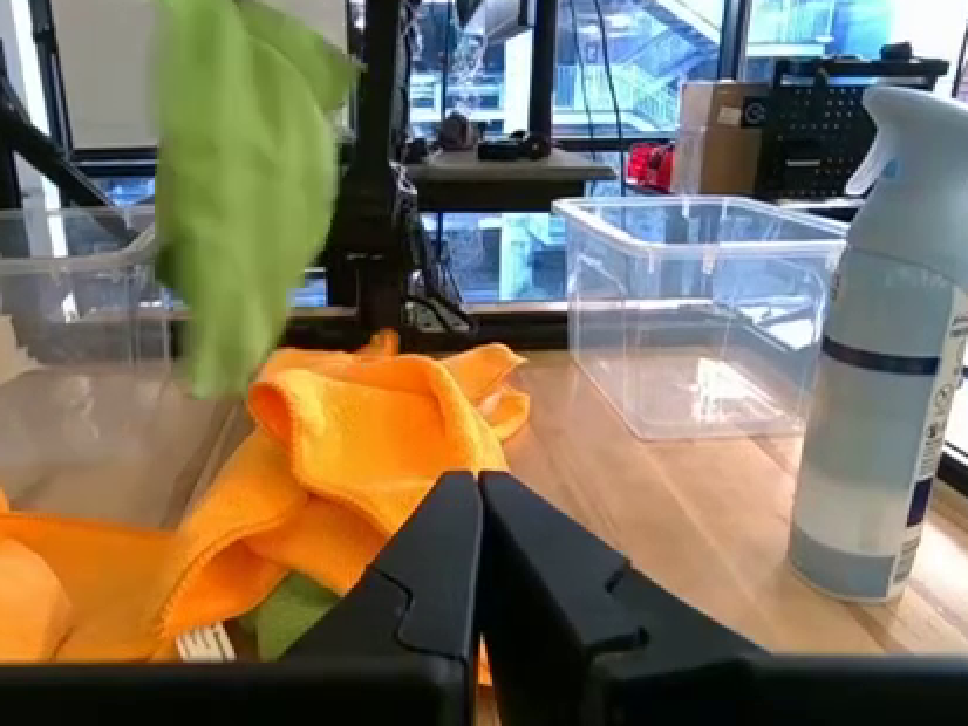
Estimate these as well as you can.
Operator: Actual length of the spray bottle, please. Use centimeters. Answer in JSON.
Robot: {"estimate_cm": 23.8}
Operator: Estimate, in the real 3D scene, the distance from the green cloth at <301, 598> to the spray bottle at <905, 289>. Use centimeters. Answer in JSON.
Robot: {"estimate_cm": 29.4}
